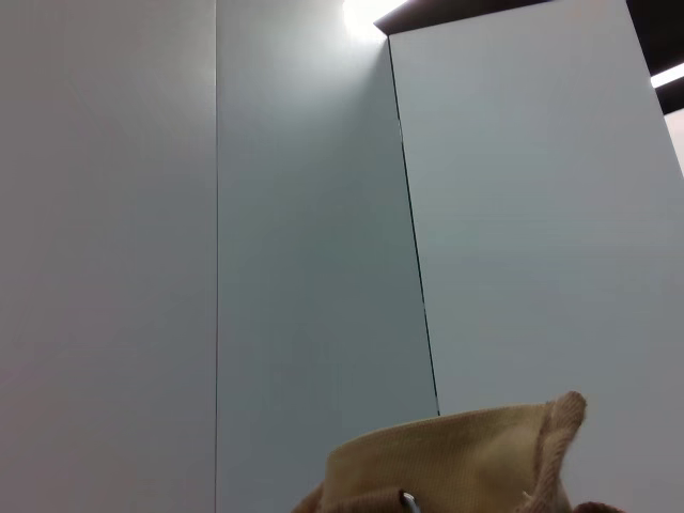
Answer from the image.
1. camera to the point at (652, 149) distance pls
Measure in cm.
91.3
2. depth of the point at (619, 84)
Measure in cm.
94.2
3. is the point at (185, 234) behind the point at (568, 346) depth-wise
(Y/N)
N.
4. Need the farther of the point at (628, 378) and the point at (181, 284) from the camera.
point at (628, 378)
